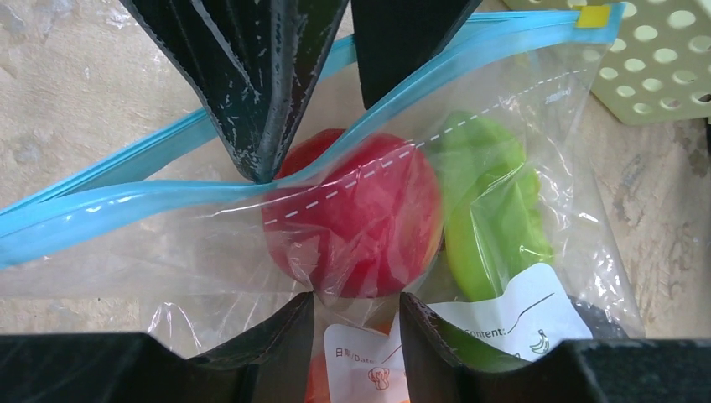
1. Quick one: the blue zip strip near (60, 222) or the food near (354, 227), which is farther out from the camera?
The food.
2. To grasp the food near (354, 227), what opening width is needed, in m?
0.069 metres.
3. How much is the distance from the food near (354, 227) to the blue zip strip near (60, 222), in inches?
3.1 inches.
